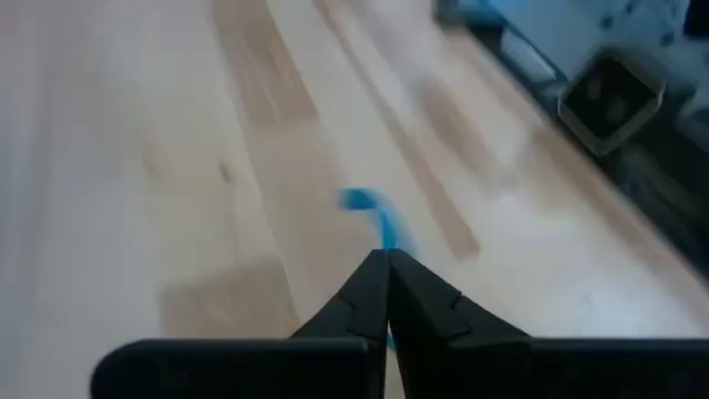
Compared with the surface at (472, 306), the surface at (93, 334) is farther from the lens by 5 cm.
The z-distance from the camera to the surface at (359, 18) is 27 cm.
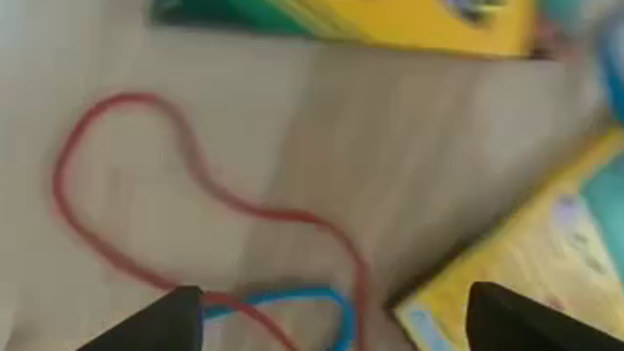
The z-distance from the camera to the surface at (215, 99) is 15 cm.
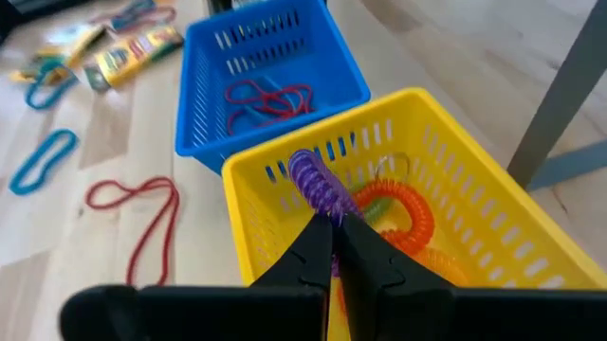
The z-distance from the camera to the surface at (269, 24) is 27 cm.
